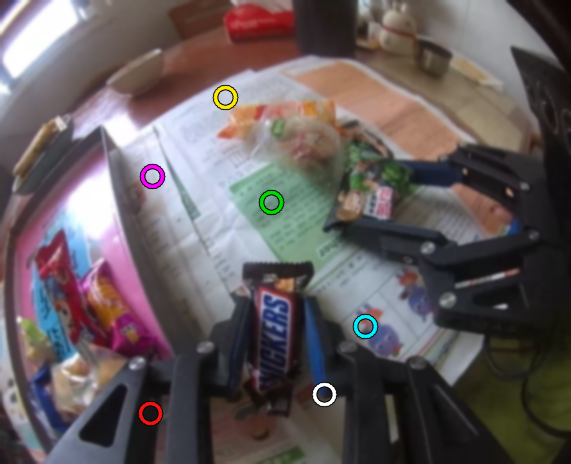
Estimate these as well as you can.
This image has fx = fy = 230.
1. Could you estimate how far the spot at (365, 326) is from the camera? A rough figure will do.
0.12 metres.
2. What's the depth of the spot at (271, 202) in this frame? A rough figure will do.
0.17 metres.
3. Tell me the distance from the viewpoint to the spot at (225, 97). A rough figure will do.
0.24 metres.
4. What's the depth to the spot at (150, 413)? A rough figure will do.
0.05 metres.
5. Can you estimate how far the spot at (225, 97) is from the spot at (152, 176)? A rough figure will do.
0.13 metres.
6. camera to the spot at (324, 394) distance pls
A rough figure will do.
0.06 metres.
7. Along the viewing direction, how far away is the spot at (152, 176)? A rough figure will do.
0.20 metres.
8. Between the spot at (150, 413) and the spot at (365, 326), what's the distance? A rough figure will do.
0.12 metres.
